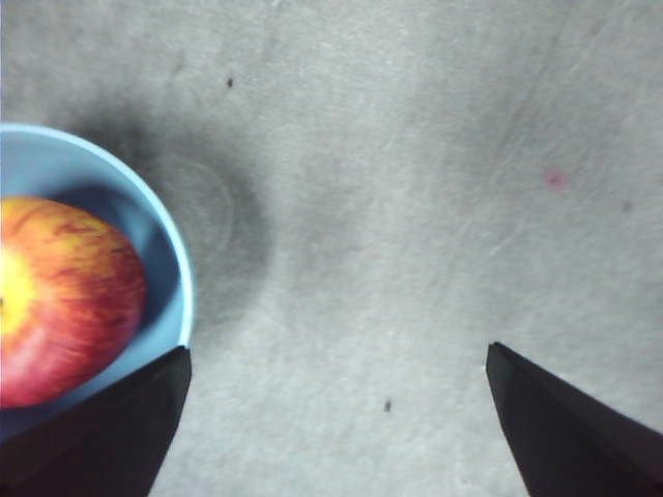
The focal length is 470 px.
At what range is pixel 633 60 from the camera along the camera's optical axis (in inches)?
9.02

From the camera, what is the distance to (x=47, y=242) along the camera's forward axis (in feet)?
0.483

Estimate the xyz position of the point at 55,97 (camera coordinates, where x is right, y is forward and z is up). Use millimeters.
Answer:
(-128, 211, 67)

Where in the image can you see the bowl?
(155, 223)

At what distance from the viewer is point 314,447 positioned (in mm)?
213

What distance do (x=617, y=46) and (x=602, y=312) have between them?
5.12 inches

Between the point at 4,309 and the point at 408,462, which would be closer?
the point at 4,309

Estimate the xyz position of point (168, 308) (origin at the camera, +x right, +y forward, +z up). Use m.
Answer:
(-0.073, 0.200, -0.026)

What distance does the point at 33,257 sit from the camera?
145mm

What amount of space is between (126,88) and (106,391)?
6.41 inches

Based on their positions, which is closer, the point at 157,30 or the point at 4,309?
the point at 4,309

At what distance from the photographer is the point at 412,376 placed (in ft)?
0.712

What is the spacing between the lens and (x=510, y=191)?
223 millimetres

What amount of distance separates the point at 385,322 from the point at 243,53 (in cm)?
14.1

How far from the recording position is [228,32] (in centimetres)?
21.7

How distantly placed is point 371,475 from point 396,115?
0.549 ft

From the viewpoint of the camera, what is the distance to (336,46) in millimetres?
220

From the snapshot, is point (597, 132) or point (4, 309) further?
point (597, 132)
